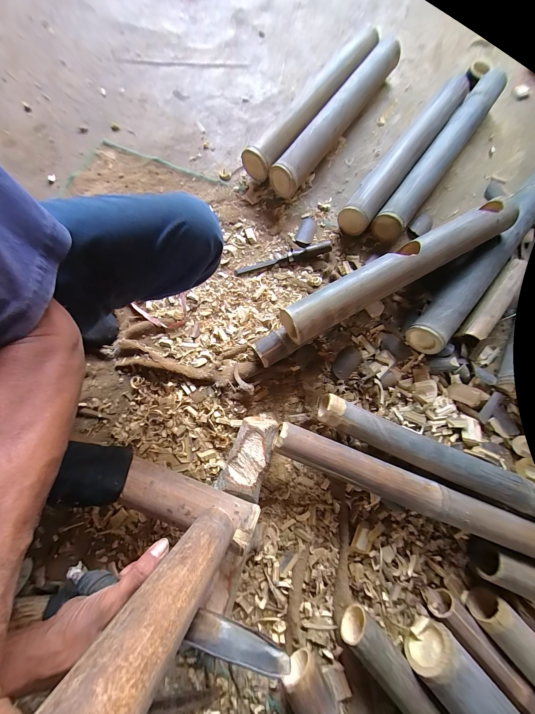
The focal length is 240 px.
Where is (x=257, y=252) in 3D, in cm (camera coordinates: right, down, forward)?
(-2.5, -26.1, 60.4)

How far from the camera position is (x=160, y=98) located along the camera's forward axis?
693 millimetres

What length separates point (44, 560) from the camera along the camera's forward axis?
445mm

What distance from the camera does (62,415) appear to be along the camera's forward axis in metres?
0.21

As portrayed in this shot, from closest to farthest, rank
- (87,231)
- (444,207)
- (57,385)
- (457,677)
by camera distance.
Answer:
(57,385), (87,231), (457,677), (444,207)

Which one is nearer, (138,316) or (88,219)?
(88,219)

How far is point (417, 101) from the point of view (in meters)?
0.73

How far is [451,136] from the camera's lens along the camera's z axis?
1.965ft

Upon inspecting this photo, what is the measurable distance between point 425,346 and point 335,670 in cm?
61.4

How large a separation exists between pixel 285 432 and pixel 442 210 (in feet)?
2.31

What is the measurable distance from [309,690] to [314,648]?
70mm

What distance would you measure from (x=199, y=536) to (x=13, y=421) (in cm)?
22.7

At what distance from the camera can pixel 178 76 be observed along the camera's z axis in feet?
2.31

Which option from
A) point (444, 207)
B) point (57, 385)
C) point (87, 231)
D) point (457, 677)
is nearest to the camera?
point (57, 385)

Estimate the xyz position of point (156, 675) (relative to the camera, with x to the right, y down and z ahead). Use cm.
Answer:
(-7.9, 22.8, 17.3)

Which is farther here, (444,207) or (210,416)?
(444,207)

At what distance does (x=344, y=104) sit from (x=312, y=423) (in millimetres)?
814

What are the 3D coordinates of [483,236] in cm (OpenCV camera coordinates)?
(44.1, -24.5, 49.4)

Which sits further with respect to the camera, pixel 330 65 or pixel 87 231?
pixel 330 65

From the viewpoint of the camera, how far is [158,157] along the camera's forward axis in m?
0.64

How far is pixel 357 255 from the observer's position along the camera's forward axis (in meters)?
0.60

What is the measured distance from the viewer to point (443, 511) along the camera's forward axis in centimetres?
40.2

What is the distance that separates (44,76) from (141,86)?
0.865 ft
